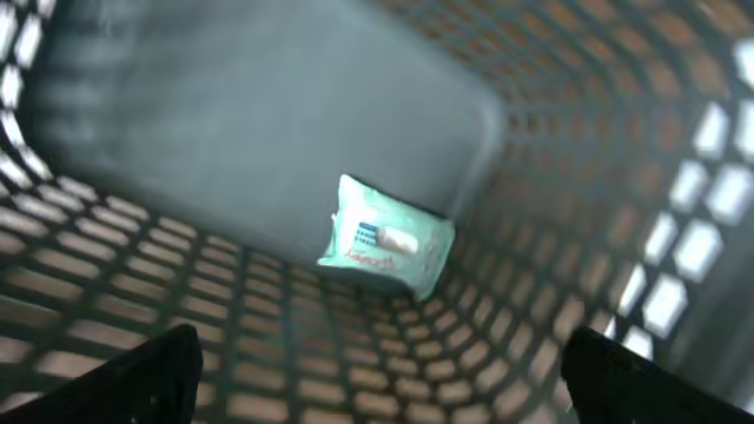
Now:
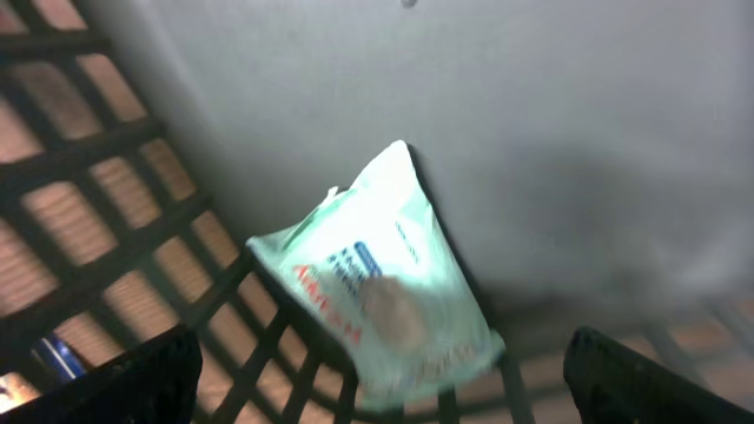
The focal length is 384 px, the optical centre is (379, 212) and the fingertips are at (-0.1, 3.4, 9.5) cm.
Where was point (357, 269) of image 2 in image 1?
[368, 234]
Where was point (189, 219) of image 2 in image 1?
[289, 283]
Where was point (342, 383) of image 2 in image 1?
[406, 300]
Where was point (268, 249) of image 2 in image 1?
[328, 258]
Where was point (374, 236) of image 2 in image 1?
[363, 216]
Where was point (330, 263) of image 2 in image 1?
[356, 241]
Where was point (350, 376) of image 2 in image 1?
[405, 293]
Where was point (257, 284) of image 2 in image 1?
[332, 282]
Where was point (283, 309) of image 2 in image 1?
[352, 287]
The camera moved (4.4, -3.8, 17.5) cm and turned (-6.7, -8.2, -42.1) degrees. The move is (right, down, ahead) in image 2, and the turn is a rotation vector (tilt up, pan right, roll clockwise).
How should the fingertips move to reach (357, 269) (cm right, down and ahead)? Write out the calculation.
In image 1: (368, 234)
Lens distortion: small
Without the rotation = (368, 234) rotated by (6.7, 8.2, 42.1) degrees = (422, 199)
Disparity in y = 199 − 269 = -70 px
Pixels from centre = 199 − 212 = -13 px
Depth = (focal length × move down − pixels from centre × move ahead) / disparity = (384 × (-3.8) − (-13) × 17.5) / (-70) = (-1459.2 − (-227.5)) / (-70) = -1231.7 / (-70) = 17.6 cm
Right of the camera = (x − centre x) × depth / focal length = (357 − 379) × 17.6 / 384 = -1.0 cm
Down from the camera = (y − centre y) × depth / focal length = (269 − 212) × 17.6 / 384 = 2.6 cm
Offset = (right, down, depth) − fingertips = (-1.0, 2.6, 17.6) − (-0.1, 3.4, 9.5) = (-0.9, -0.8, 8.1) cm
If I closed now, would that point be between the fingertips? no
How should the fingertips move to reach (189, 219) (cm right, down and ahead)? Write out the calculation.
In image 1: (289, 283)
Lens distortion: small
Without the rotation = (289, 283) rotated by (6.7, 8.2, 42.1) degrees = (333, 183)
Disparity in x = 333 − 189 = 144 px
Pixels from centre = 333 − 379 = -46 px
Depth = (focal length × move right − pixels from centre × move ahead) / disparity = (384 × 4.4 − (-46) × 17.5) / 144 = (1689.6 − (-805)) / 144 = 2494.6 / 144 = 17.3 cm
Right of the camera = (x − centre x) × depth / focal length = (189 − 379) × 17.3 / 384 = -8.6 cm
Down from the camera = (y − centre y) × depth / focal length = (219 − 212) × 17.3 / 384 = 0.3 cm
Offset = (right, down, depth) − fingertips = (-8.6, 0.3, 17.3) − (-0.1, 3.4, 9.5) = (-8.5, -3.1, 7.8) cm
If I closed now, would that point be between the fingertips? no
